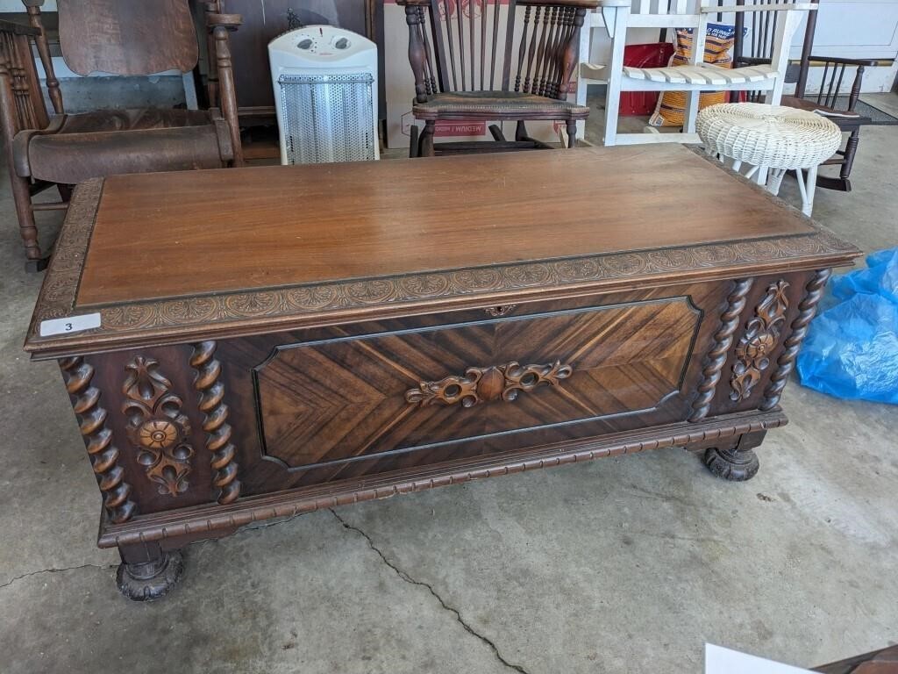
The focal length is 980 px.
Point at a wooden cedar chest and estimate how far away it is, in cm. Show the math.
Pixel: (415, 328)
Edges: (32, 353), (855, 253)
Apparent span = sqrt((855 - 32)^2 + (353 - 253)^2) = 829 px
Real span ≈ 118.2 cm
Distance from the camera = focal length * real span / apparent span = 980 * 118.2 / 829 = 139.7 cm
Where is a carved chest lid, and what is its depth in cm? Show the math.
Pixel: (402, 239)
Edges: (50, 270), (849, 246)
Apparent span = sqrt((849 - 50)^2 + (270 - 246)^2) = 799 px
Real span ≈ 115.6 cm
Distance from the camera = focal length * real span / apparent span = 980 * 115.6 / 799 = 141.8 cm
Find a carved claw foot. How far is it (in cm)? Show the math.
Pixel: (150, 577)
Edges: (118, 588), (183, 564)
Apparent span = sqrt((183 - 118)^2 + (588 - 564)^2) = 69 px
Real span ≈ 9.8 cm
Distance from the camera = focal length * real span / apparent span = 980 * 9.8 / 69 = 139.2 cm
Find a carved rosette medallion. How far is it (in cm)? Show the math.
Pixel: (488, 383)
Edges: (405, 398), (572, 369)
Apparent span = sqrt((572 - 405)^2 + (398 - 369)^2) = 169 px
Real span ≈ 24.2 cm
Distance from the camera = focal length * real span / apparent span = 980 * 24.2 / 169 = 140.3 cm
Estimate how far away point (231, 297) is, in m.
1.251
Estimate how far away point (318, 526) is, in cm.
153.2
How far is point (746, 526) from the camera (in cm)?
155.1
